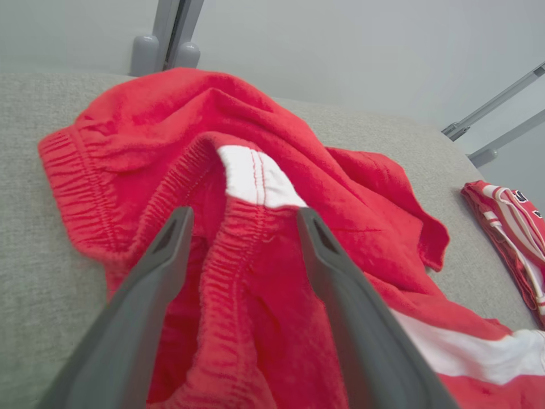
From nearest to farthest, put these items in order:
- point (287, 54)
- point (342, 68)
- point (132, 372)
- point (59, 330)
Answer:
point (132, 372)
point (59, 330)
point (287, 54)
point (342, 68)

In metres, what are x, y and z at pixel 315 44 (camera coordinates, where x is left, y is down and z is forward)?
(-0.081, -0.304, 0.526)

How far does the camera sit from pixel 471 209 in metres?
0.339

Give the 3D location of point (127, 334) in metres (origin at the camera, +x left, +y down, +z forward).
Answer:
(0.032, 0.028, 0.059)

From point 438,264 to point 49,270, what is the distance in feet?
0.817

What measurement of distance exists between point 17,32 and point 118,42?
12.9 centimetres

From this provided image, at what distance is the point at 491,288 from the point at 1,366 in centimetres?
35.0

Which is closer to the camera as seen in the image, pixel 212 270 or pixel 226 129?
pixel 212 270

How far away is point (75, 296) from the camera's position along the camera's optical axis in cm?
10.9

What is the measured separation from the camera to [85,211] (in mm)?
116

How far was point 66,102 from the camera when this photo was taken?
0.518 feet

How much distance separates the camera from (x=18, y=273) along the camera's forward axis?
103mm

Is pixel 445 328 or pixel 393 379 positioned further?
pixel 445 328

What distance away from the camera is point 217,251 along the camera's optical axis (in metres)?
0.107

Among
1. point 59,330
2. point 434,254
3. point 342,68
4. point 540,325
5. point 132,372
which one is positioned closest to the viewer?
point 132,372

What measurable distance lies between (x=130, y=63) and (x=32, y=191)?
1.325 feet

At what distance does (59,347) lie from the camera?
0.323ft

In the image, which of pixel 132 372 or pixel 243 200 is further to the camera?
pixel 243 200

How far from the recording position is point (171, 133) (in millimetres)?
140

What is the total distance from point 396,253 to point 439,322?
0.043 meters

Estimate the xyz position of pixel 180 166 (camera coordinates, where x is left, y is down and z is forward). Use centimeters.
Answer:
(4.2, -1.8, 12.5)

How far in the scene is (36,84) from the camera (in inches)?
6.17

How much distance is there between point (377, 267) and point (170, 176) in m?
0.122
